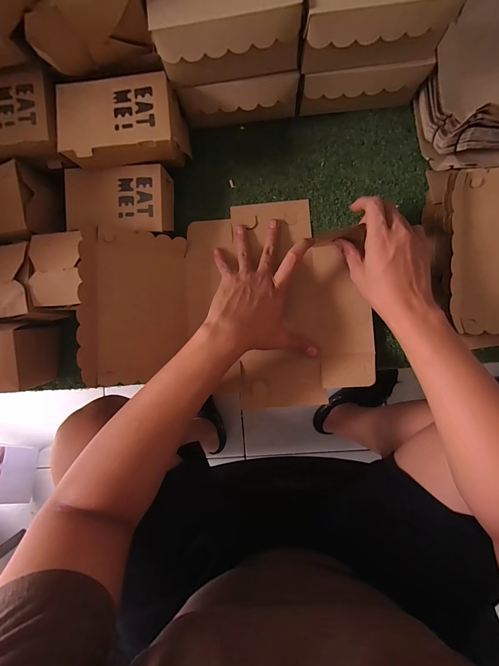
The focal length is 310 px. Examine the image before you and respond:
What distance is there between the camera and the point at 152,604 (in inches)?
17.46

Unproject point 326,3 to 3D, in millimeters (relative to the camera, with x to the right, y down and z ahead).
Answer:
(81, -343, 320)

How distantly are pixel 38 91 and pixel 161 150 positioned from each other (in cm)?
17.2

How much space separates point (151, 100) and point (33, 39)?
0.426 ft

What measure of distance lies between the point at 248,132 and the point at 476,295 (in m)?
0.414

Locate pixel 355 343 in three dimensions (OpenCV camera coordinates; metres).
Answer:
(0.150, 0.015, 0.433)

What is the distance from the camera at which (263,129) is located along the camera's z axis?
477 mm

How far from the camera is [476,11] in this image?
16.34 inches

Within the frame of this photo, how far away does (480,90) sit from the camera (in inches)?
16.71

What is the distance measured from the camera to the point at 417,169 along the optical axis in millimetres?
459

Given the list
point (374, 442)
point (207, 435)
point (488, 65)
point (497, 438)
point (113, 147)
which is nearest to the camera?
point (497, 438)

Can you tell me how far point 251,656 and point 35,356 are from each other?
438 millimetres

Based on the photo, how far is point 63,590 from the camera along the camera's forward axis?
248 millimetres

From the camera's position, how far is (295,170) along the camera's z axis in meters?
0.471

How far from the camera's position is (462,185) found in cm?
40.3

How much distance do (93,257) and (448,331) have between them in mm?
442

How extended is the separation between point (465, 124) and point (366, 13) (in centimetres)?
18.9

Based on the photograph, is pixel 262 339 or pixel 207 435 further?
pixel 207 435

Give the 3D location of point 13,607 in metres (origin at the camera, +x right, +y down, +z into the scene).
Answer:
(-0.176, 0.205, 0.230)

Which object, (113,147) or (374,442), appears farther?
(374,442)

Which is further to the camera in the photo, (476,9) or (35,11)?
(476,9)

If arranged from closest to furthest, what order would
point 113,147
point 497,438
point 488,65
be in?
point 497,438, point 113,147, point 488,65

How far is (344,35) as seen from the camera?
1.119 feet
